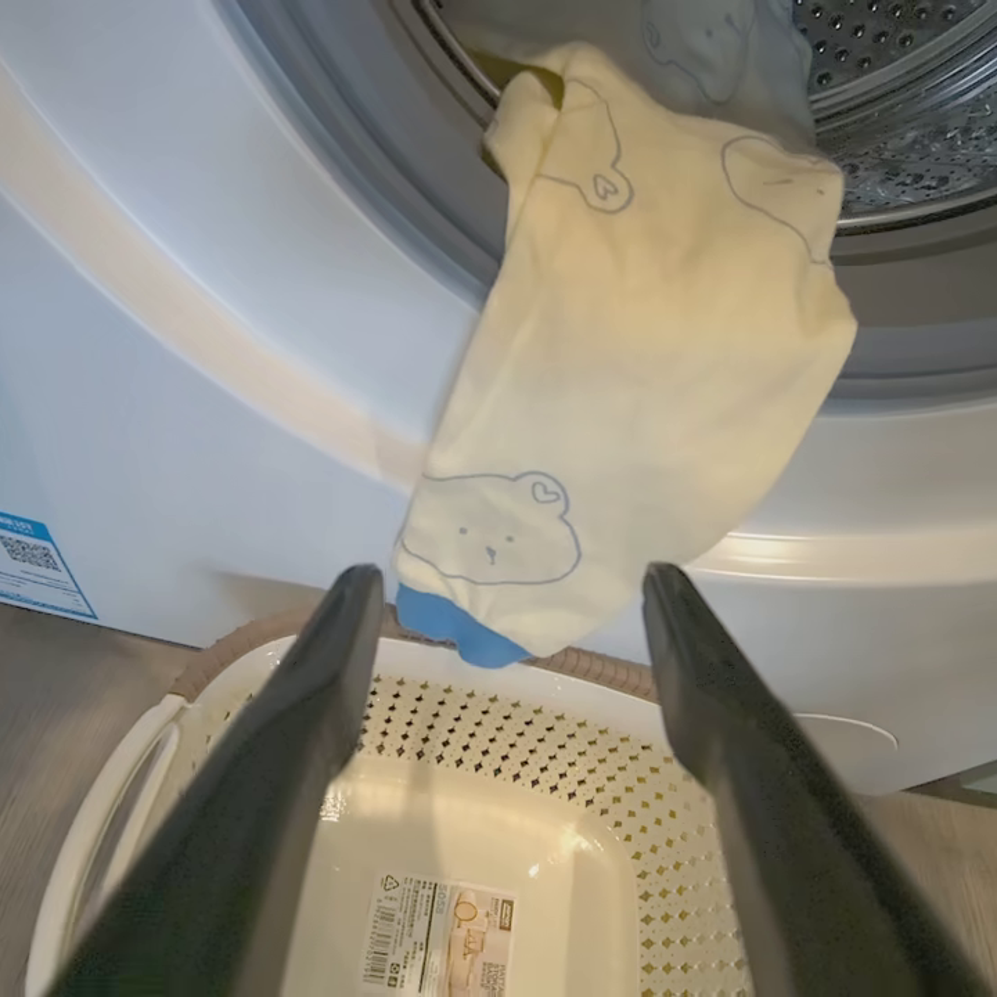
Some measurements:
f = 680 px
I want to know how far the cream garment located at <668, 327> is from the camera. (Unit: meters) 0.189
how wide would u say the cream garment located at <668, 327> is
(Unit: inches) 4.1
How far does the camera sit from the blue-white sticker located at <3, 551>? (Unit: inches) 13.3
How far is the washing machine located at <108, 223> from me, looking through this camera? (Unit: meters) 0.189
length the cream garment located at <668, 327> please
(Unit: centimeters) 19.2
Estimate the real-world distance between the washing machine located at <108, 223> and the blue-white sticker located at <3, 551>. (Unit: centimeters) 23.4
